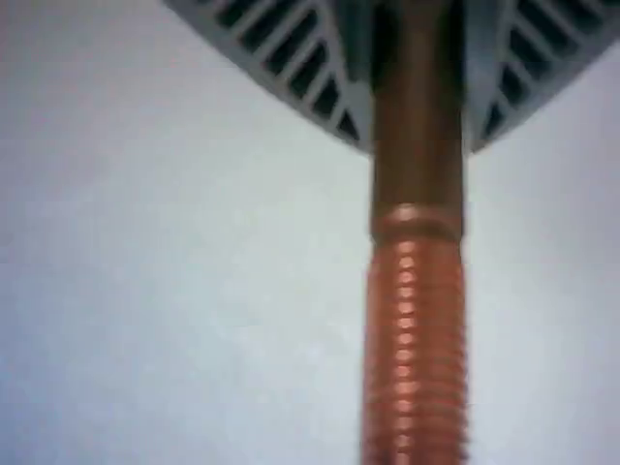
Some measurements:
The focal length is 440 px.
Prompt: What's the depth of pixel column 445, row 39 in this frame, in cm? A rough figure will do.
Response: 8

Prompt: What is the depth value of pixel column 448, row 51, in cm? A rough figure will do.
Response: 8

